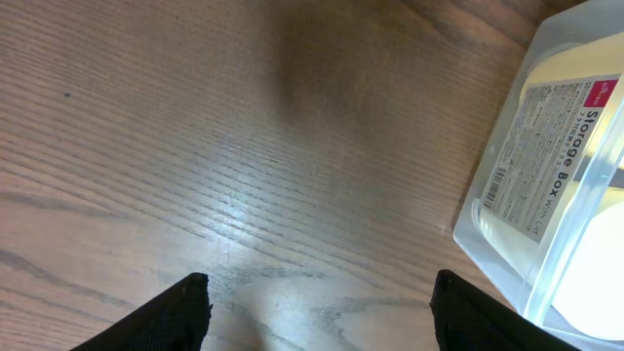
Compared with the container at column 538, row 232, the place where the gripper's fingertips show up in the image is lower.
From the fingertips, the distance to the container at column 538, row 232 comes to 0.118m.
